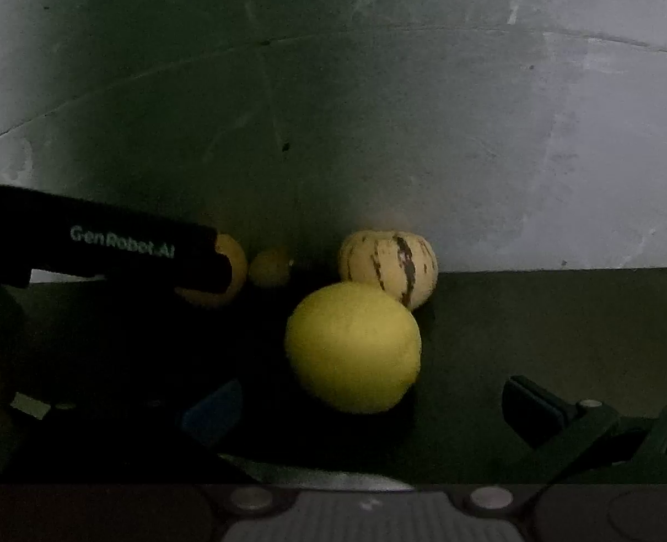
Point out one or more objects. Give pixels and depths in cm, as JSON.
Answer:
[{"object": "speckled fruit", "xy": [238, 271], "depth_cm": 21.0}, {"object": "mat", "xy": [590, 327], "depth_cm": 18.4}, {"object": "striped melon", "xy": [391, 266], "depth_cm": 17.9}]

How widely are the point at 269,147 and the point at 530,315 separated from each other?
0.157 metres

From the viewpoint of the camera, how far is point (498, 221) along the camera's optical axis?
20.4 cm

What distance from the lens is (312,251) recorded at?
23.8cm

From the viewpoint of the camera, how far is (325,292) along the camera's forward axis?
0.522 feet

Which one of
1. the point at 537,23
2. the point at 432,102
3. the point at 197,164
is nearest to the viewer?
the point at 537,23

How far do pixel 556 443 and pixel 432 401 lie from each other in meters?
0.104

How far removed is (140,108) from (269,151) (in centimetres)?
7.4

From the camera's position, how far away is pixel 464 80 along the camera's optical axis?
6.20 inches

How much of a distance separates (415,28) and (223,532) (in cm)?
17.4

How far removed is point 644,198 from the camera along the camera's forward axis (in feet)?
0.569

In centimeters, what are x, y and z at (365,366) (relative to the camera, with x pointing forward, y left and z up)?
(14.1, -1.1, -3.3)

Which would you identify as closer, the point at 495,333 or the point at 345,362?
the point at 345,362

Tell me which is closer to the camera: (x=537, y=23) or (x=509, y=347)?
(x=537, y=23)

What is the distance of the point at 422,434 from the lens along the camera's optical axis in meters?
0.161

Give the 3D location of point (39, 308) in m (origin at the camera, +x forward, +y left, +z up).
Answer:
(0.270, 0.235, -0.026)

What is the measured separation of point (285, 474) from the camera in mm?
147

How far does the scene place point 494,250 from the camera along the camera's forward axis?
0.216m
